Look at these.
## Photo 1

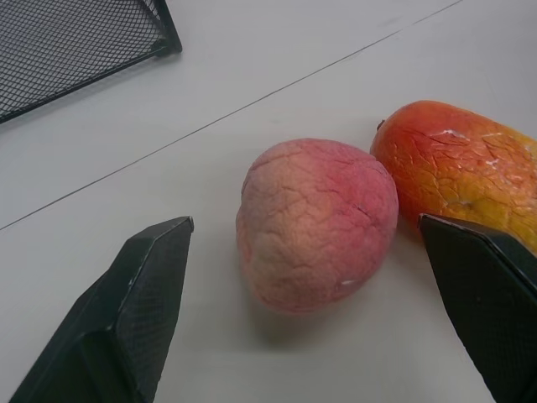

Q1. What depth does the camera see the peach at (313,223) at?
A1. 0.092 m.

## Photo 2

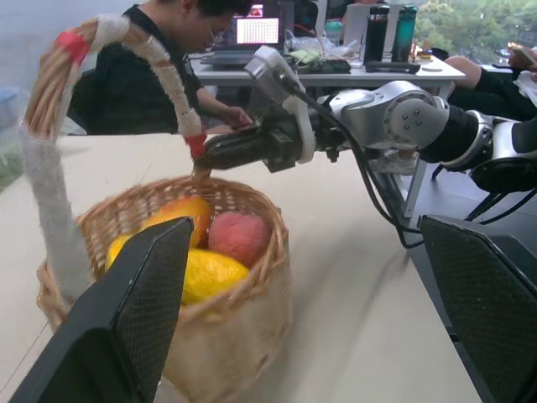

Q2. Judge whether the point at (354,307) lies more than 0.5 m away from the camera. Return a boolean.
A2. False

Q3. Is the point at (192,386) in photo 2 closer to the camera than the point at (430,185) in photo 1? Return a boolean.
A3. False

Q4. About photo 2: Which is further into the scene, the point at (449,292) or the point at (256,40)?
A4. The point at (256,40).

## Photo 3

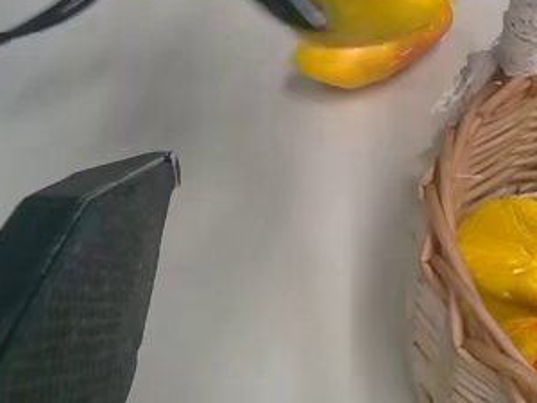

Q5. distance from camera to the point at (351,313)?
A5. 0.331 m.

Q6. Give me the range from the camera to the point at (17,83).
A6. 0.446 m.

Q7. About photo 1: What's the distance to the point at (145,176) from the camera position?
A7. 0.179 m.

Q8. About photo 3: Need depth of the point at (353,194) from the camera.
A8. 0.373 m.

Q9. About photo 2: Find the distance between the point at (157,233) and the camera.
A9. 0.080 m.

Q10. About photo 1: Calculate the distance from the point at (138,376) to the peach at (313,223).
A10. 0.055 m.

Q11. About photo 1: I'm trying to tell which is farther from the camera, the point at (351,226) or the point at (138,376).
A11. The point at (351,226).

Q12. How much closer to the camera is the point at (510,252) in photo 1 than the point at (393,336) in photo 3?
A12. 0.253 m.

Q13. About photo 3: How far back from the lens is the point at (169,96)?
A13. 0.430 m.

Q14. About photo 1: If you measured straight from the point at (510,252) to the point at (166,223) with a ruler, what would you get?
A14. 0.081 m.

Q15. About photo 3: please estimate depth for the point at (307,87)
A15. 0.425 m.

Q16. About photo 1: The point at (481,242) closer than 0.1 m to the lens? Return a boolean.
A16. True

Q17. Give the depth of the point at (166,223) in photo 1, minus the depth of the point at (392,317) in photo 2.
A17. -0.224 m.

